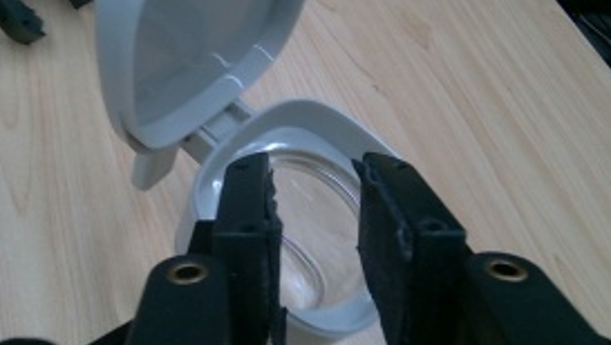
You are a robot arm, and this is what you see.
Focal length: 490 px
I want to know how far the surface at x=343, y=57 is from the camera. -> Its depth is about 34.8 centimeters.
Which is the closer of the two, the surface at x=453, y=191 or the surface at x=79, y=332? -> The surface at x=79, y=332 is closer to the camera.
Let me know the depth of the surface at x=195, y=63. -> The surface at x=195, y=63 sits about 15.4 centimeters away.
